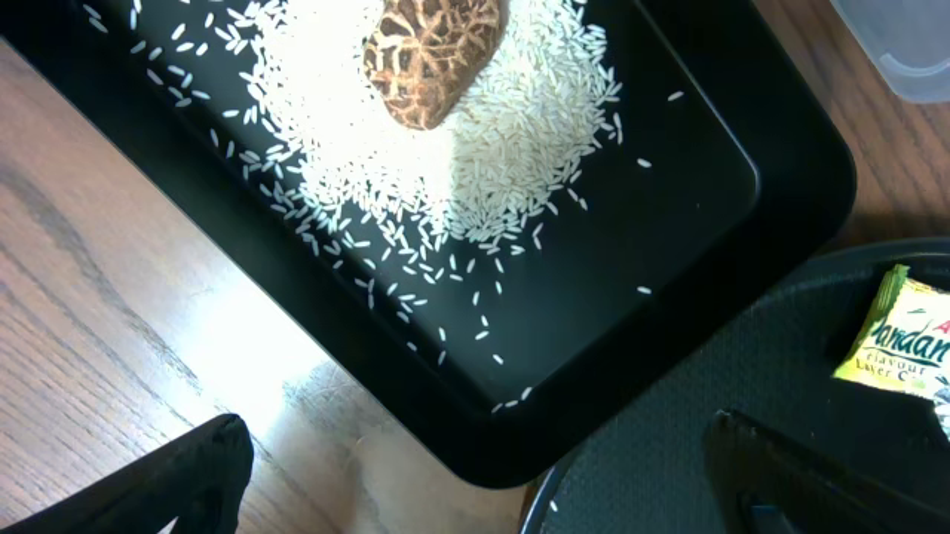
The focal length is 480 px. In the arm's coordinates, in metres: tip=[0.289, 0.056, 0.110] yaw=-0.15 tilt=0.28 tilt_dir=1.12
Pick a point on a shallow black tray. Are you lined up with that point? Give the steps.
Shallow black tray: at (701, 224)
Where the gripper would land: (453, 294)
Error right in the image ≈ 0.109 m
Error up in the image ≈ 0.031 m
Image right, in the arm's axes = (cos(yaw), sin(yaw)) = (cos(-0.15), sin(-0.15)) = (0.989, -0.149)
Image up, in the arm's axes = (-sin(yaw), cos(yaw)) = (0.149, 0.989)
Move = error right · image right + error up · image up = 0.109 · (0.989, -0.149) + 0.031 · (0.149, 0.989) = (0.112, 0.014) m
Target = tip + move = (0.289, 0.056) + (0.112, 0.014) = (0.401, 0.070) m
Length of the move = √(0.112² + 0.014²) = 0.113 m
Lined up (within 0.02 m)? 0.113 ≥ 0.02, so no
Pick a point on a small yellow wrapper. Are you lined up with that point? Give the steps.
Small yellow wrapper: at (898, 358)
Where the gripper would land: (453, 294)
Error right in the image ≈ 0.202 m
Error up in the image ≈ -0.028 m
Image right, in the arm's axes = (cos(yaw), sin(yaw)) = (cos(-0.15), sin(-0.15)) = (0.989, -0.149)
Image up, in the arm's axes = (-sin(yaw), cos(yaw)) = (0.149, 0.989)
Move = error right · image right + error up · image up = 0.202 · (0.989, -0.149) + (-0.028) · (0.149, 0.989) = (0.196, -0.058) m
Target = tip + move = (0.289, 0.056) + (0.196, -0.058) = (0.485, -0.002) m
Length of the move = √(0.196² + (-0.058)²) = 0.204 m
Lined up (within 0.02 m)? 0.204 ≥ 0.02, so no
